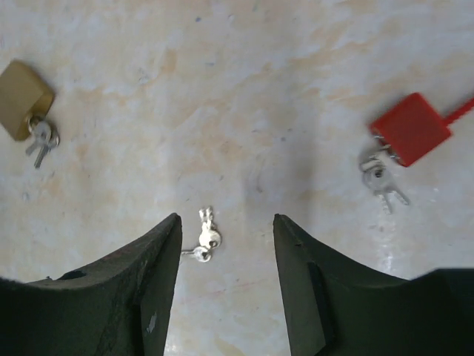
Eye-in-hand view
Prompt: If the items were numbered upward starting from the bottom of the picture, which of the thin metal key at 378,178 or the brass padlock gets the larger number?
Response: the brass padlock

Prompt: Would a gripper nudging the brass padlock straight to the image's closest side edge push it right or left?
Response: left

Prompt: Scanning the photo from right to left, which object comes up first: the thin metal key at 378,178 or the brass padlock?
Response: the thin metal key

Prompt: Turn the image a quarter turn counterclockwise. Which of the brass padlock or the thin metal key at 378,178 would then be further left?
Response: the brass padlock

